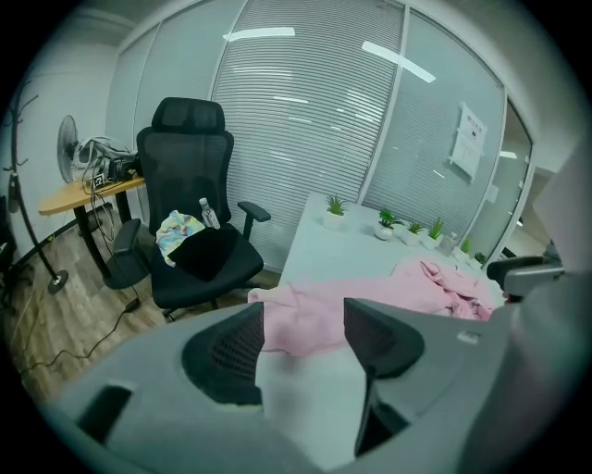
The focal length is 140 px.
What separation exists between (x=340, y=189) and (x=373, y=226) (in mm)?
405

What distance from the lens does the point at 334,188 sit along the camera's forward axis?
0.818 meters

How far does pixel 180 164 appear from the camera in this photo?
1.725 ft

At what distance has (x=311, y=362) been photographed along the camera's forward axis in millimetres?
109

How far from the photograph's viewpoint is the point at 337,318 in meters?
0.157

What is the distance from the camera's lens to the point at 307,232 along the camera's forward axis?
336 mm

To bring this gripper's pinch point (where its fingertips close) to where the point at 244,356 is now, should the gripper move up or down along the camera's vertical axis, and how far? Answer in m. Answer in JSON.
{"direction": "down", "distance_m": 0.018}

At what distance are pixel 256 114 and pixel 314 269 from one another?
3.014ft

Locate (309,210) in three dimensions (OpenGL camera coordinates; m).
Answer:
(0.031, 0.083, -0.479)

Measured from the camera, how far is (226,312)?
6.8cm

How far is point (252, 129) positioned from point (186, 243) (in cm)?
73.9

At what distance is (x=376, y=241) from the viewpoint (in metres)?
0.386

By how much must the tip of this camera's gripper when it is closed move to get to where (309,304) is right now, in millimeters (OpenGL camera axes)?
(4, -37, -59)

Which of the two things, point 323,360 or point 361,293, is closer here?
point 323,360

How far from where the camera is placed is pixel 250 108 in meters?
0.634

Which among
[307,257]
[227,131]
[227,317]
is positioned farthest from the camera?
[227,131]

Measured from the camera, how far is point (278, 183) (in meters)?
0.845

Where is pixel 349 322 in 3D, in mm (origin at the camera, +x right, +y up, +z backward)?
(33, -60, -83)

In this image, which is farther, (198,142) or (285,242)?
(285,242)

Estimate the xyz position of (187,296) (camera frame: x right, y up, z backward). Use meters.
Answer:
(-0.433, -0.239, -0.422)

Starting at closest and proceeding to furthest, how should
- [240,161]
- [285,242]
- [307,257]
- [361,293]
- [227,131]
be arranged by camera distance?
[361,293], [307,257], [227,131], [240,161], [285,242]

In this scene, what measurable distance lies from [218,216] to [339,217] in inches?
29.10

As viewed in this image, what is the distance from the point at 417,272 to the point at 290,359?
0.328m

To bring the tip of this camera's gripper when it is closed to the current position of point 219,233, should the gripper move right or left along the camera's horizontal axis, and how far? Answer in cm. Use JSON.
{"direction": "left", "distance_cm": 45.8}

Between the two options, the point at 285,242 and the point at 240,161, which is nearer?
the point at 240,161

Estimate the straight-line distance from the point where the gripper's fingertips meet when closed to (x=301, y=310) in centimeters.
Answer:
6.3

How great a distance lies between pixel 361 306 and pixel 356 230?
373 millimetres
